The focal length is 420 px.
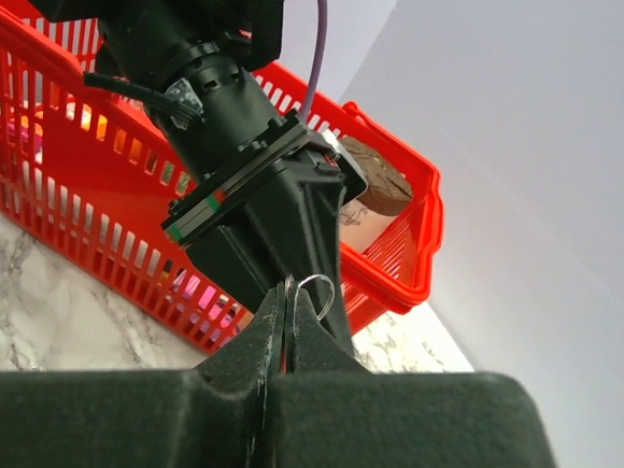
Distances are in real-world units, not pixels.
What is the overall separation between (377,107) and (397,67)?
0.087 meters

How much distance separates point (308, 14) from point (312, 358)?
821 mm

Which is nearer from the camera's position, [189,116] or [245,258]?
[245,258]

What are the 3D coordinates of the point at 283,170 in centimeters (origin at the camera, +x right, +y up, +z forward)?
(-1.2, 2.6, 17.2)

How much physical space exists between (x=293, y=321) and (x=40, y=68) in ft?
1.133

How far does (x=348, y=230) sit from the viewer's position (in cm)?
54.2

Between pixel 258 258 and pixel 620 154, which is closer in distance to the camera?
pixel 258 258

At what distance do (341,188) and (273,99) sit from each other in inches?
16.07

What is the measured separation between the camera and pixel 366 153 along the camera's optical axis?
522 millimetres

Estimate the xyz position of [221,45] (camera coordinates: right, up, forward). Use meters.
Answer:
(-0.045, 0.093, 0.209)

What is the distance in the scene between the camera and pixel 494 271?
0.705 metres

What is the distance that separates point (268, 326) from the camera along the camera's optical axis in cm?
10.7

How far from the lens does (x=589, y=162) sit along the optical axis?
60.1 cm

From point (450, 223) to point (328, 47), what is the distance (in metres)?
0.426

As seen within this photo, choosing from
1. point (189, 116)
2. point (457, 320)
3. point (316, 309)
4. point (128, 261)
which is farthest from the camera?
point (457, 320)

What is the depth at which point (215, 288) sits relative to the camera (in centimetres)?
40.5

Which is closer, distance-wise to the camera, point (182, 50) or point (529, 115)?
point (182, 50)

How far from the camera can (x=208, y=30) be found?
209 millimetres

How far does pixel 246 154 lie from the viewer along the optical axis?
0.588 ft

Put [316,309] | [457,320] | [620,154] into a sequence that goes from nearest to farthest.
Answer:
[316,309], [620,154], [457,320]

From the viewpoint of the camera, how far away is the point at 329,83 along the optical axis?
0.927m

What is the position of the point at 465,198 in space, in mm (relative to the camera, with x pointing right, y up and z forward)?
(269, 62, 746)

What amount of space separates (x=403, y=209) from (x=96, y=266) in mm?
360
